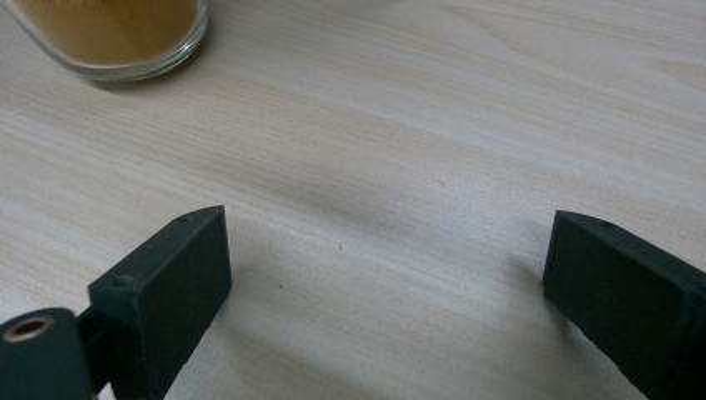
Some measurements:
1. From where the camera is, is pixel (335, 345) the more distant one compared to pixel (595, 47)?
no
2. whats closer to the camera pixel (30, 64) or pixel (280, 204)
pixel (280, 204)
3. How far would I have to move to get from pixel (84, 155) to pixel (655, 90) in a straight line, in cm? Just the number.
26.4
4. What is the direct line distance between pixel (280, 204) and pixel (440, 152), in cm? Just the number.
7.1
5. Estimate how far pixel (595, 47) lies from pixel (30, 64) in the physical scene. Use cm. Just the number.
29.1
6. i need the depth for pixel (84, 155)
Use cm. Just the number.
15.5
